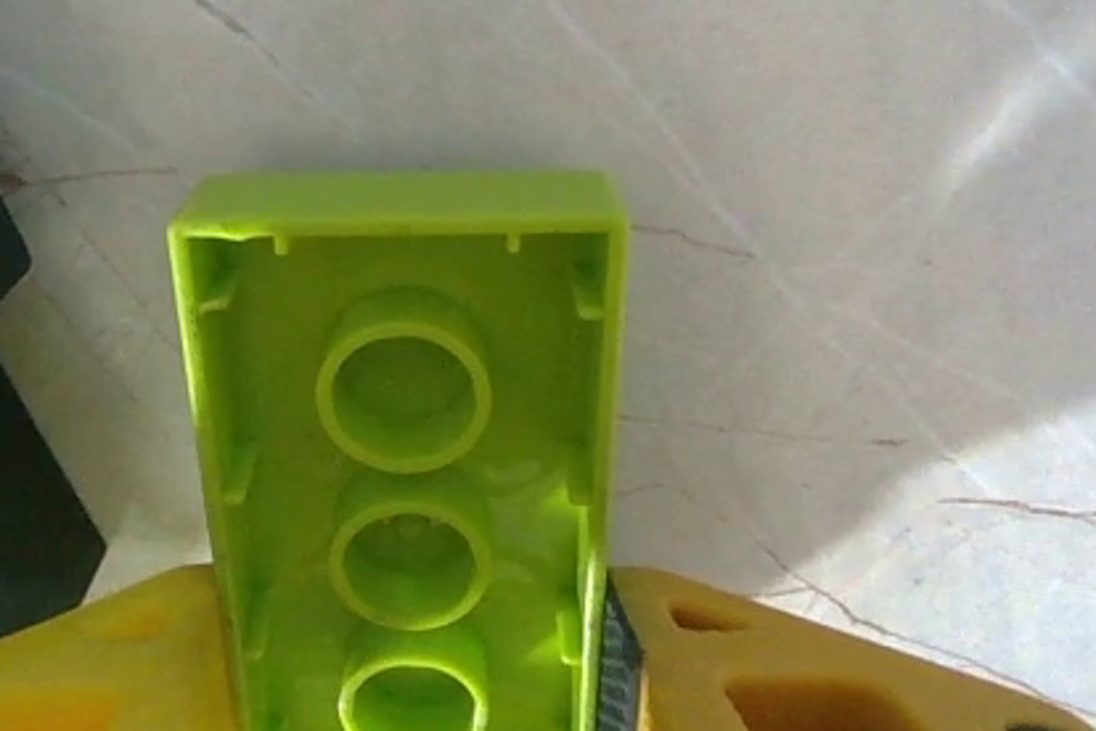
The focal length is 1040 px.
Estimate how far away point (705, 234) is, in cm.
8.6
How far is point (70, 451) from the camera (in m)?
0.098
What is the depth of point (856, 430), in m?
0.092
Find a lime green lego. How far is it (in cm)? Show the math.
Pixel: (401, 332)
Endpoints: (210, 512), (604, 512)
Apparent span = 604 - 210 = 394 px
True span: about 3.0 cm
Distance from the camera = focal length * true span / apparent span = 1040 * 3.0 / 394 = 7.9 cm
